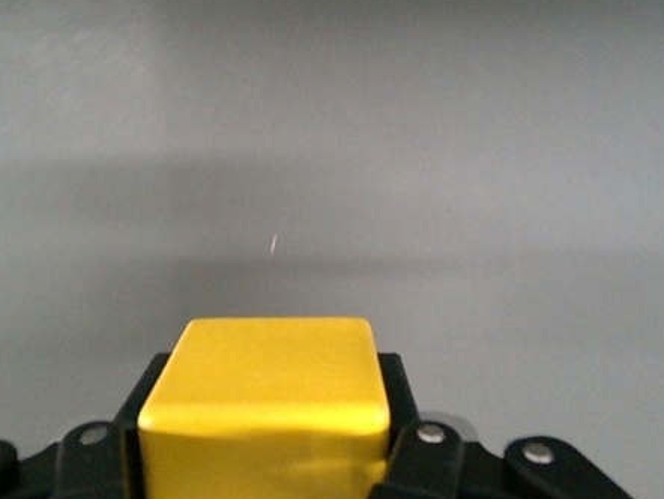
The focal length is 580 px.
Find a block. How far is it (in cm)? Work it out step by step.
Pixel: (263, 423)
Edge pixels: (138, 430), (388, 430)
Span in the image = 388 − 138 = 250 px
True span ≈ 4.8 cm
Distance from the camera = focal length × true span ÷ span in the image = 580 × 4.8 ÷ 250 = 11.1 cm
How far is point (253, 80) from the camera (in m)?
0.31
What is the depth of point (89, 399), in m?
0.35
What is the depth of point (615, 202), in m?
0.31
